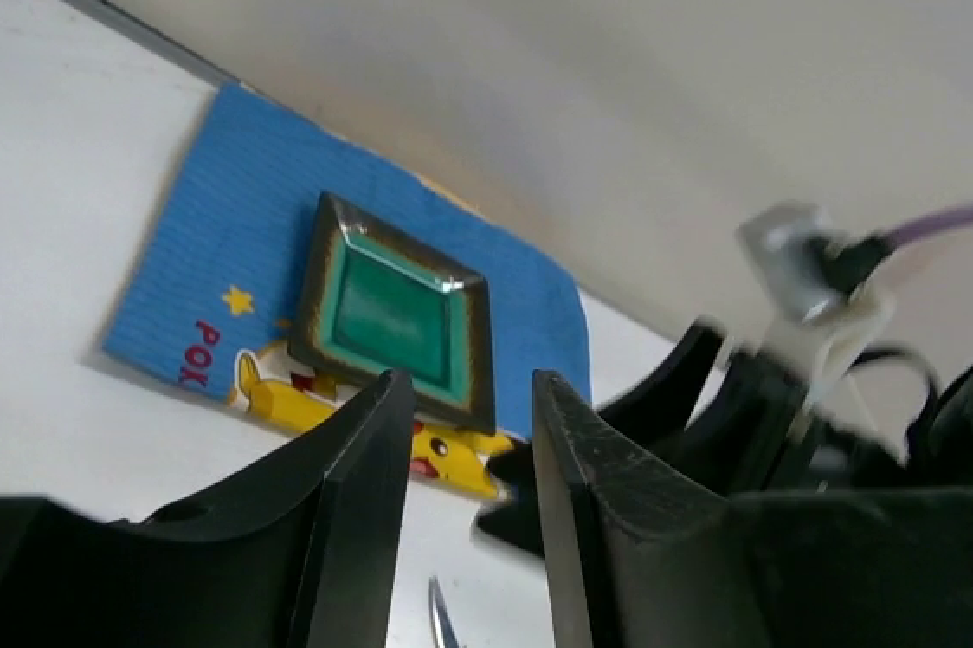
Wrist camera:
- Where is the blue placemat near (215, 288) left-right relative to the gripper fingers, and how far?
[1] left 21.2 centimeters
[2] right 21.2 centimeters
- [1] left 21.2 centimeters
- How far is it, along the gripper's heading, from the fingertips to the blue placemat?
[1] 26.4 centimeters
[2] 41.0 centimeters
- [1] 26.4 centimeters
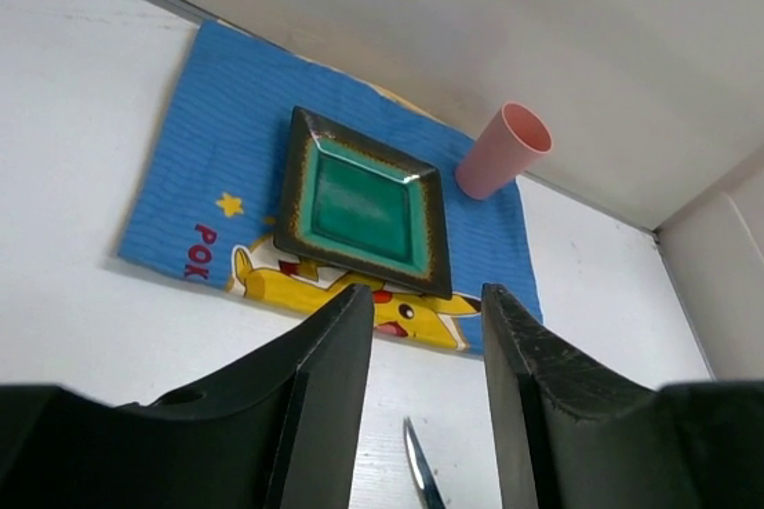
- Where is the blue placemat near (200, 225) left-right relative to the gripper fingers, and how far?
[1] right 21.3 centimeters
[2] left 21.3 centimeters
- [2] left 21.3 centimeters
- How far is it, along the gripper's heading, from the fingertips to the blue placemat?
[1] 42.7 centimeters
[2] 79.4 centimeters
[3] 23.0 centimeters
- [3] 23.0 centimeters
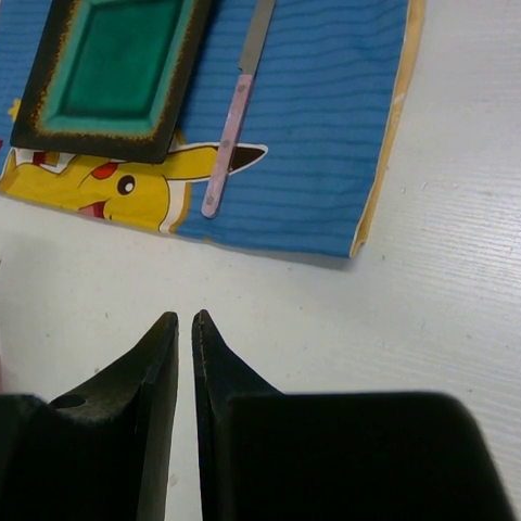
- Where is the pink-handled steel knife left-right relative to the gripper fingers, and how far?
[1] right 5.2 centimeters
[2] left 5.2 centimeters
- [1] right 5.2 centimeters
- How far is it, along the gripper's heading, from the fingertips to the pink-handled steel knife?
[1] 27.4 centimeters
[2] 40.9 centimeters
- [1] 27.4 centimeters
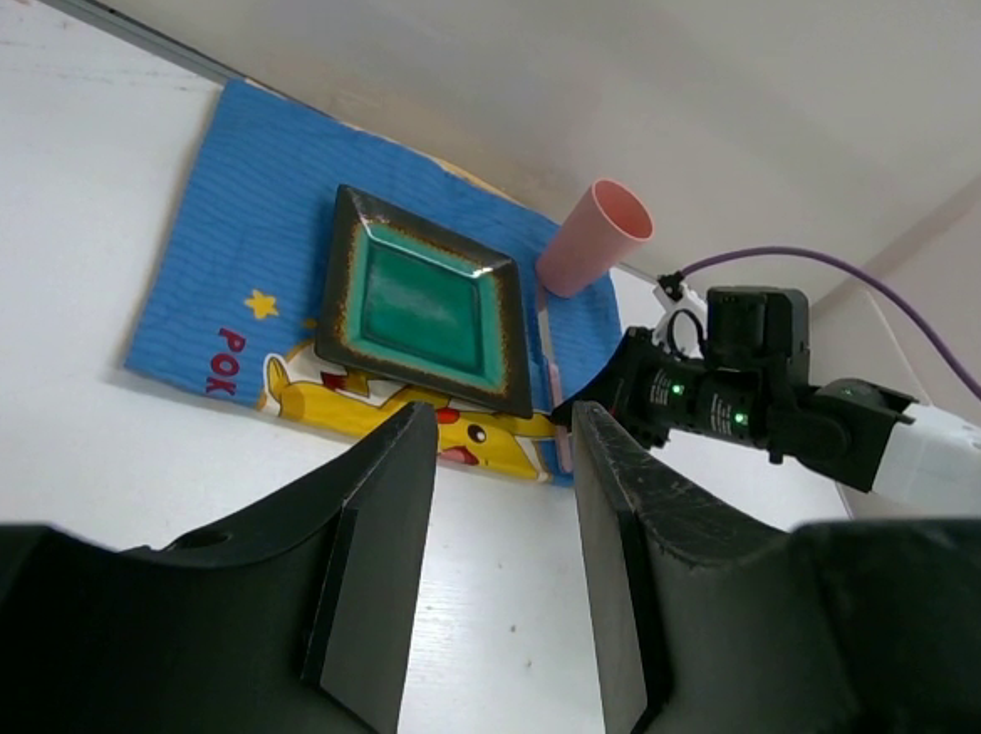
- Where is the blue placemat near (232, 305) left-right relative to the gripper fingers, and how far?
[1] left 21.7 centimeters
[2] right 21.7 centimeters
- [1] left 21.7 centimeters
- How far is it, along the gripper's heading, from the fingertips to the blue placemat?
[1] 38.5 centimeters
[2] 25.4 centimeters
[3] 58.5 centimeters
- [2] 25.4 centimeters
